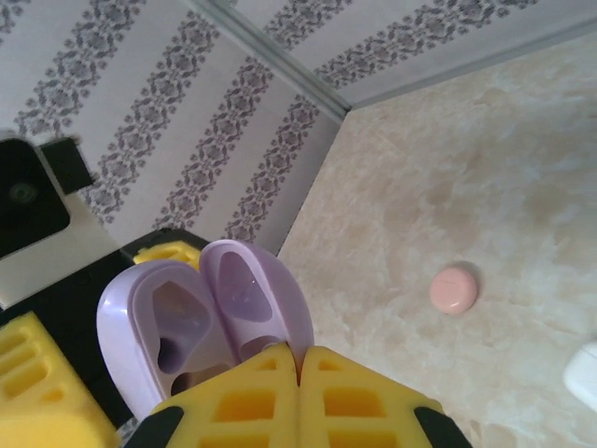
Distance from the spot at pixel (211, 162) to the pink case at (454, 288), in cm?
54.8 centimeters.
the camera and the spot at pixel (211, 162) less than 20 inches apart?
No.
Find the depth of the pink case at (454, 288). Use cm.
36.6 centimeters.
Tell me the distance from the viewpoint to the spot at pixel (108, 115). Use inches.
26.0 inches.
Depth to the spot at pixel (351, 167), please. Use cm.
68.3 centimeters.
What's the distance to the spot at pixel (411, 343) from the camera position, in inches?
15.6 inches.
